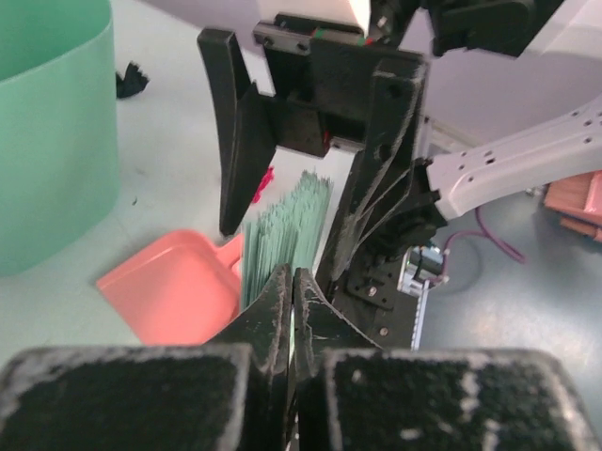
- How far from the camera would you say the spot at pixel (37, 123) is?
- Approximately 0.29 metres
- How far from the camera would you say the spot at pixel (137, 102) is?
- Approximately 0.59 metres
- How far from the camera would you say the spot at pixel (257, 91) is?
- Approximately 0.25 metres
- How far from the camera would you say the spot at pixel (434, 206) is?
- Approximately 0.45 metres
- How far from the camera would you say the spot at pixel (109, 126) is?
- Approximately 0.37 metres
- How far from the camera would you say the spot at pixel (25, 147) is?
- Approximately 0.29 metres
